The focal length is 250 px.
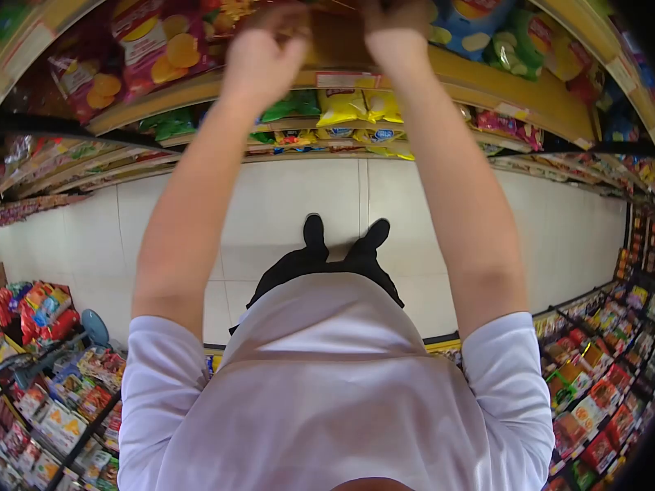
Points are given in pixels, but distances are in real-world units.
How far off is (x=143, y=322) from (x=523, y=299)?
1.340 ft

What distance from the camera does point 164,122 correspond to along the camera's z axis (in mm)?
442

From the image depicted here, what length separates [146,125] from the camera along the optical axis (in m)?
0.449

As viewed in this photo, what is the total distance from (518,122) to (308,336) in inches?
27.85

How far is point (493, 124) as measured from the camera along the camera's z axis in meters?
0.488

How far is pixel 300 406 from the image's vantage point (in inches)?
7.50

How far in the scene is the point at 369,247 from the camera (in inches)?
51.02

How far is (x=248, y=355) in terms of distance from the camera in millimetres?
270

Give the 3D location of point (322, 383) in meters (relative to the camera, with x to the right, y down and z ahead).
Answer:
(-0.002, 0.133, 0.217)

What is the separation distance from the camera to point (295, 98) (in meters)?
0.502

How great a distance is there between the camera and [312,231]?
134.6cm

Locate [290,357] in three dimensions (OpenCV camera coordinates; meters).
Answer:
(-0.039, 0.122, 0.254)

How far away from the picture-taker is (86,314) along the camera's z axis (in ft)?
4.614

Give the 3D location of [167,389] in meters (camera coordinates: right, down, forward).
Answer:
(-0.142, 0.131, 0.165)
